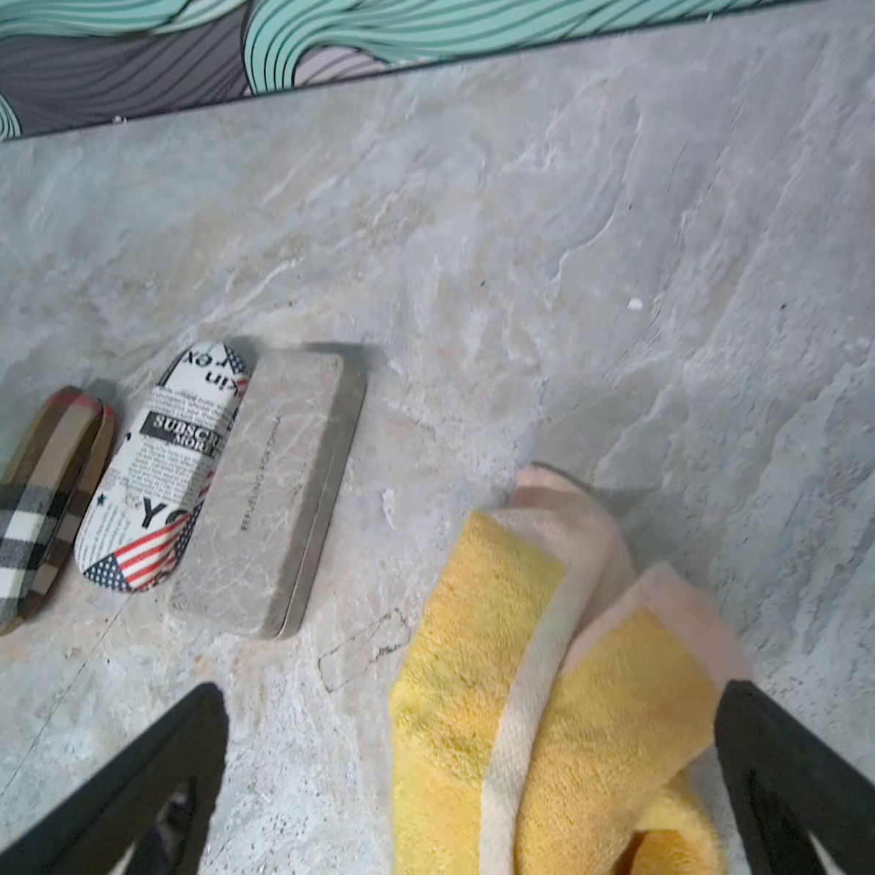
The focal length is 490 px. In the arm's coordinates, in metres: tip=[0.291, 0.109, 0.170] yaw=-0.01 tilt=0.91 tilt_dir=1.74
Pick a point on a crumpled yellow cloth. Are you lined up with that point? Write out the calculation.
Crumpled yellow cloth: at (607, 721)
Where the gripper would land, going straight down: (533, 699)
Offset right in the image: about 0.024 m
Offset up in the image: about -0.006 m
Image right, in the arm's axes = (cos(yaw), sin(yaw)) = (cos(-0.01), sin(-0.01)) = (1.000, -0.010)
Image up, in the arm's axes = (-sin(yaw), cos(yaw)) = (0.010, 1.000)
Move = offset right * image right + offset up * image up = 0.024 * (1.000, -0.010) + (-0.006) * (0.010, 1.000) = (0.024, -0.006) m
New position = tip + move = (0.291, 0.109) + (0.024, -0.006) = (0.315, 0.103) m
Distance to move = sqrt(0.024^2 + (-0.006)^2) = 0.025 m
Lined up (within 0.02 m)? 0.025 >= 0.02, so no
